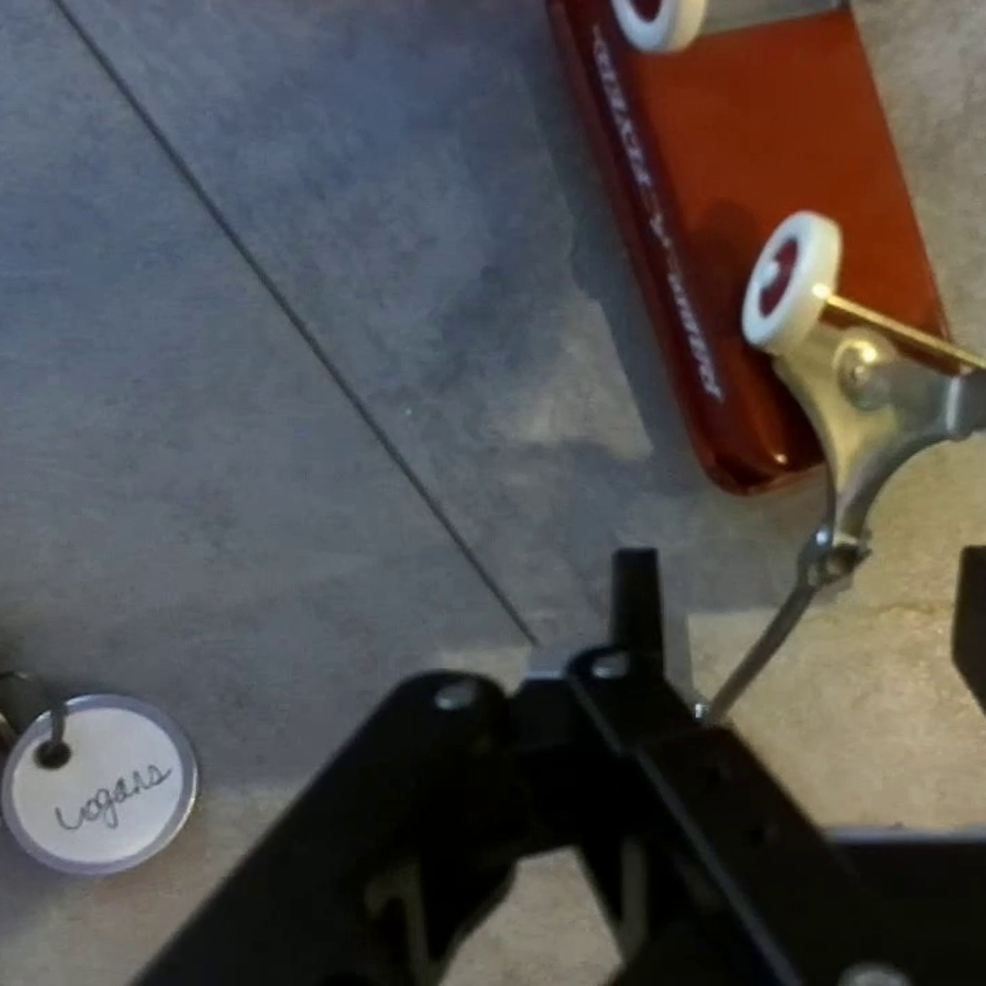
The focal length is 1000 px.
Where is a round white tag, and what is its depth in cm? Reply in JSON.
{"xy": [99, 810], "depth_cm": 17.8}
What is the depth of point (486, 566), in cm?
18.7
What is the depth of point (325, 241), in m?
0.181
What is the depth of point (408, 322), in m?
0.183
